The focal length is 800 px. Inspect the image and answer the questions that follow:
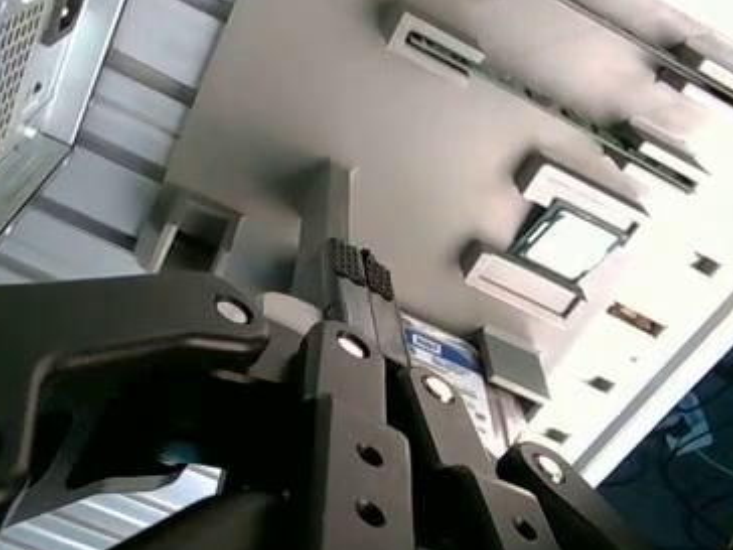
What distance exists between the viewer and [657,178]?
0.349 metres

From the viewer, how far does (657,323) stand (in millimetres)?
415

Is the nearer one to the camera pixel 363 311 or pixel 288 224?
pixel 363 311

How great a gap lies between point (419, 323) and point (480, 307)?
0.102 ft

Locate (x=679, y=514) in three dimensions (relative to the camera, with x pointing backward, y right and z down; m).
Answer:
(-1.538, 0.597, 0.460)

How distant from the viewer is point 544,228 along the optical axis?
14.55 inches

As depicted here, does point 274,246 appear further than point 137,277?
Yes

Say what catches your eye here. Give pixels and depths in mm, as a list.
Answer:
- plate (258,91): 347 mm

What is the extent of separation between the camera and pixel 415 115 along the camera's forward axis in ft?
1.157

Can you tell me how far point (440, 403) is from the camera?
128mm

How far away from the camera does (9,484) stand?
0.067 meters

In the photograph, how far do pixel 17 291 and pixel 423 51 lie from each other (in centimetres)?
25.5

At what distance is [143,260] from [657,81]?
9.54 inches

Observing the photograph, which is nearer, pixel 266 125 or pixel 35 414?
pixel 35 414

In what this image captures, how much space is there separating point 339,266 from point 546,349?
27.4 cm

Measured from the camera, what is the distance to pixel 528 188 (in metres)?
0.357

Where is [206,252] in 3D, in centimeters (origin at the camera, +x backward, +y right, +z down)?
(-36.7, -7.4, -1.0)

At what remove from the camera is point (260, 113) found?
351mm
